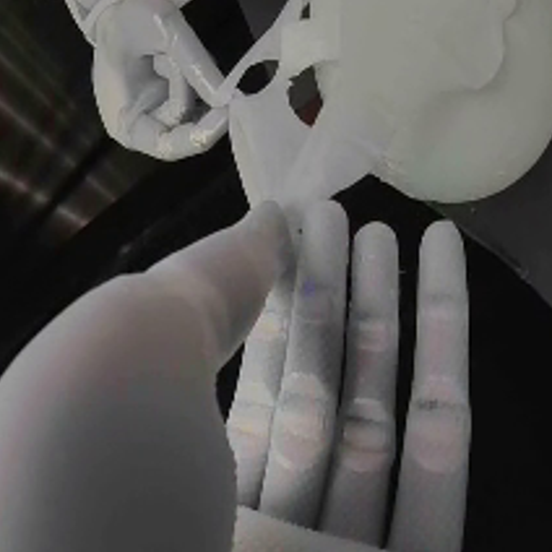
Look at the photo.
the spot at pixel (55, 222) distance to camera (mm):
1089
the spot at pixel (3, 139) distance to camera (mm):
893
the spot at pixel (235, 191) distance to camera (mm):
1180
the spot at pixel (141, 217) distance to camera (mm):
1221
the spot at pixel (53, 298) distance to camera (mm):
1191
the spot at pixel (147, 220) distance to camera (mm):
1234
